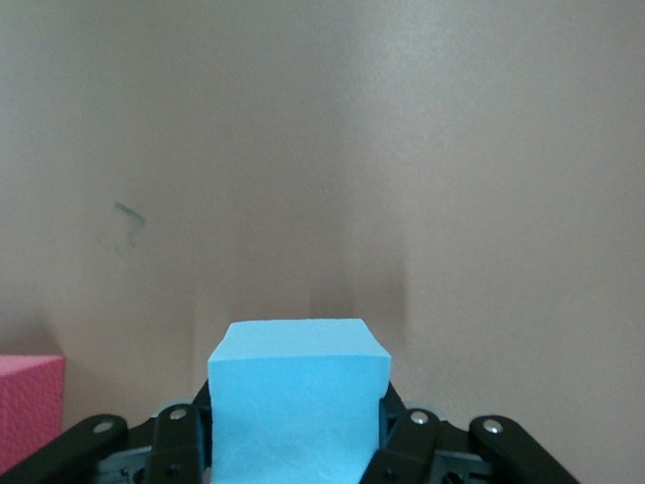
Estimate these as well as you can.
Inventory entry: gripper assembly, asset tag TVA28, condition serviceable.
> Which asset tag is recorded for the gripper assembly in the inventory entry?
TVA28
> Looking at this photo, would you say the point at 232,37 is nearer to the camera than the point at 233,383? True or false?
false
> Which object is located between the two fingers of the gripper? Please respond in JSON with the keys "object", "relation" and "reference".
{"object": "light blue block", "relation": "between", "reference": "gripper fingers"}
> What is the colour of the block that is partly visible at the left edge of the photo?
Pink
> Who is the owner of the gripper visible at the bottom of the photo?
The owner of the gripper cannot be determined from the photo.
